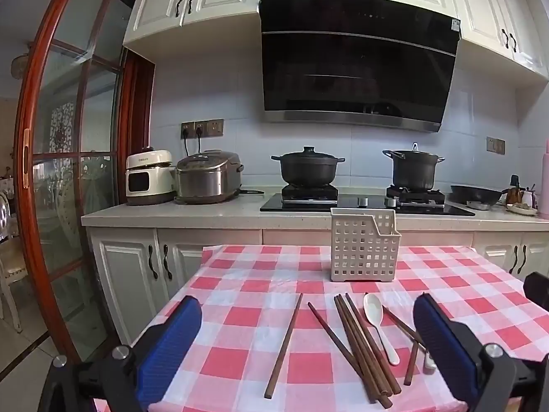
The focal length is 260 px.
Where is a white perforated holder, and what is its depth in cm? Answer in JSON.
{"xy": [363, 245], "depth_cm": 52.0}
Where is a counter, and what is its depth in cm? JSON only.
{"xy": [226, 216], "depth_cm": 75.6}
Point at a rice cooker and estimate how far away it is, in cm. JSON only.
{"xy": [207, 177], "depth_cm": 94.0}
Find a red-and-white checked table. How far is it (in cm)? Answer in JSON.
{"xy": [246, 360], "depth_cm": 30.1}
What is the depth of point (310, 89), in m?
1.060
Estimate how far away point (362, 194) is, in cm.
126.7
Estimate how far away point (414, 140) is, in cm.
127.9
